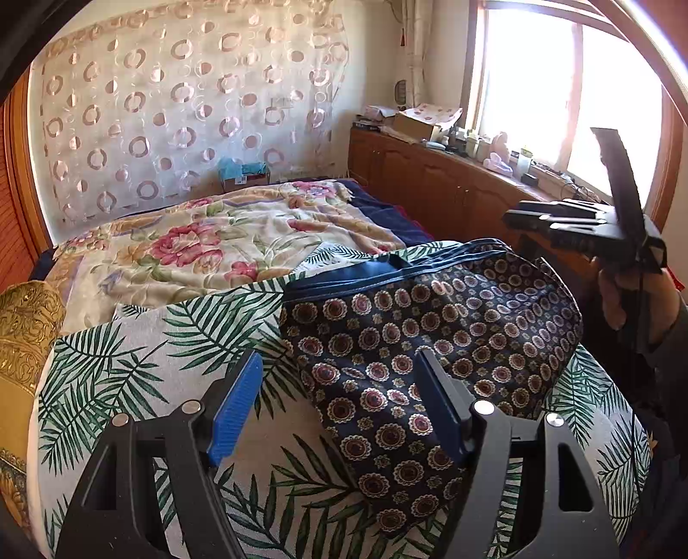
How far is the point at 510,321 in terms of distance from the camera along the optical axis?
184 mm

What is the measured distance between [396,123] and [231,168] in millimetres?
1137

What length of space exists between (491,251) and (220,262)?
0.646m

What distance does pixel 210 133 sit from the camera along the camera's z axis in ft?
4.434

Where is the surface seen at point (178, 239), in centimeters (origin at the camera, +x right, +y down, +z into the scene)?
(-52.6, -16.3, 75.8)

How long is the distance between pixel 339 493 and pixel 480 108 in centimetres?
202.4

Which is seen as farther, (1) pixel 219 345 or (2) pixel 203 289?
(2) pixel 203 289

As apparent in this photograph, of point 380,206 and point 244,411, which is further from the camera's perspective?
point 380,206

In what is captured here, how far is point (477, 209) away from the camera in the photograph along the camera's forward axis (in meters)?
1.203

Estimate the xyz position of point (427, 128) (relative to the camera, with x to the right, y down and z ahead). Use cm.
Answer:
(55.6, -99.1, 135.5)

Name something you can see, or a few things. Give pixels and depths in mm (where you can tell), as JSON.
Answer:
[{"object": "curtain", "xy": [185, 103], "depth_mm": 1135}, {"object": "flowered quilt", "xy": [224, 245], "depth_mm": 749}, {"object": "wooden cabinet", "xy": [434, 181], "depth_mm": 1374}, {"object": "gold cushion", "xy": [26, 327]}]

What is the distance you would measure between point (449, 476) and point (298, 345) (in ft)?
0.382

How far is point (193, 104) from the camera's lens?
1.165 m

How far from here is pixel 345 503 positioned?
0.117 m

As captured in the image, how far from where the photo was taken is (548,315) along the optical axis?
7.43 inches

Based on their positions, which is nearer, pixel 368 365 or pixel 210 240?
pixel 368 365

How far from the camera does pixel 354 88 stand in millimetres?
1583

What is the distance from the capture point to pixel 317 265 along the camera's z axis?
0.693 m
